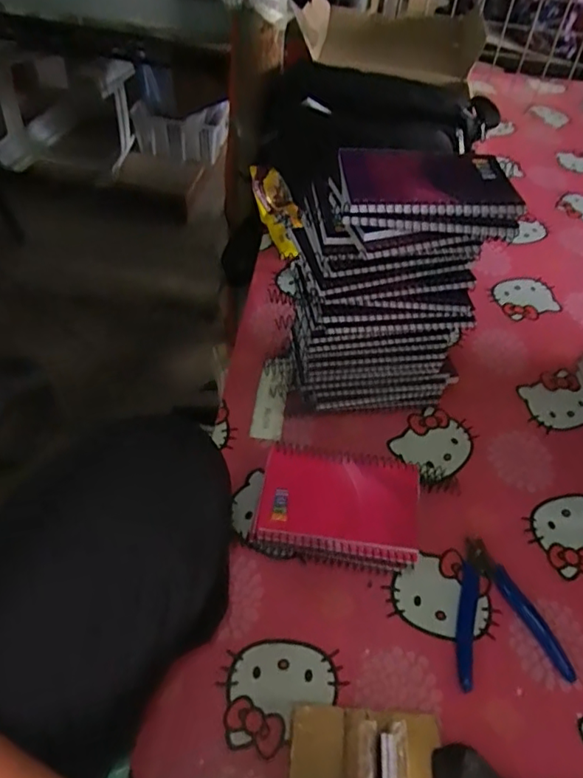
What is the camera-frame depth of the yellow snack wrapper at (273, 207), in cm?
76.9
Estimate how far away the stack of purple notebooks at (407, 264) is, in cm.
51.8
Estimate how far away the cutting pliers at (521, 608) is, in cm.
45.4
